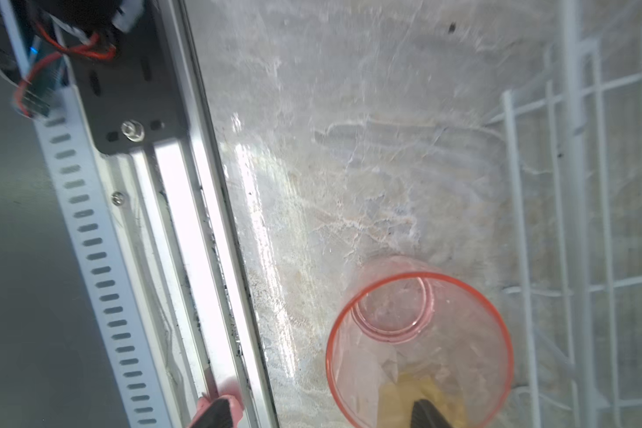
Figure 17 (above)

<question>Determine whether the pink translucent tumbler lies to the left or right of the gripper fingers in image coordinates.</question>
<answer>right</answer>
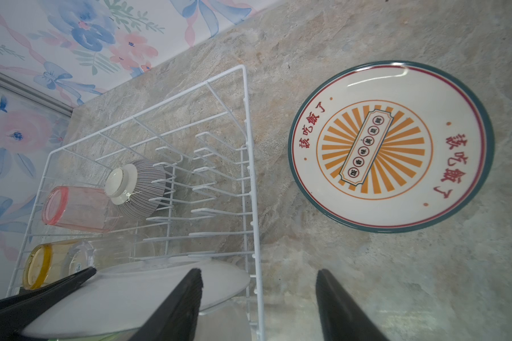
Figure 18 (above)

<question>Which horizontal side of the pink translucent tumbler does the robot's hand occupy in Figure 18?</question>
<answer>right</answer>
